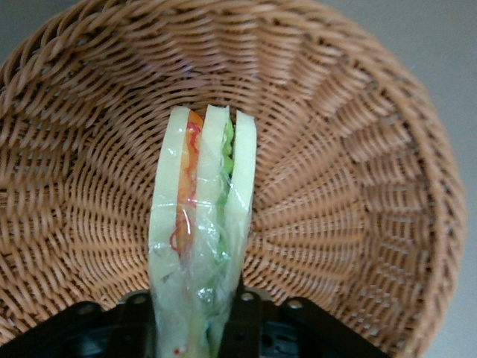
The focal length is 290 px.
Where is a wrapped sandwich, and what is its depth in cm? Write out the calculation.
Pixel: (200, 224)
Edges: (148, 228), (248, 237)
Size in the image = √((248 - 148)² + (237 - 228)²) = 100 px
Real size ≈ 5.1 cm
Distance from the camera = focal length · real size / size in the image = 290 · 5.1 / 100 = 14.8 cm
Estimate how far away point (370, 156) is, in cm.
18.1
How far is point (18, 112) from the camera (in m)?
0.158
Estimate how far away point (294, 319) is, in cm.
10.6
